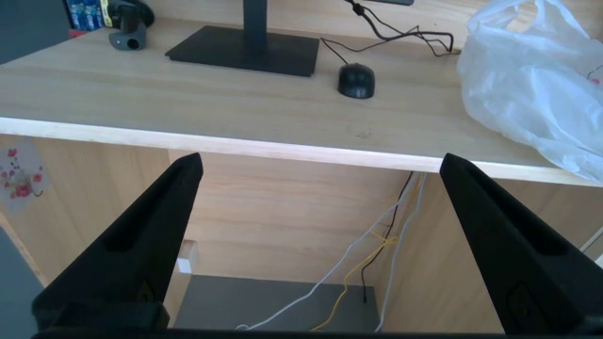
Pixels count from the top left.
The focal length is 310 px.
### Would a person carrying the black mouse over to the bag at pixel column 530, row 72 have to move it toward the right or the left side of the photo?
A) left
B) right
B)

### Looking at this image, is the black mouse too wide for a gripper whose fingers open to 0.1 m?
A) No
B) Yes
A)

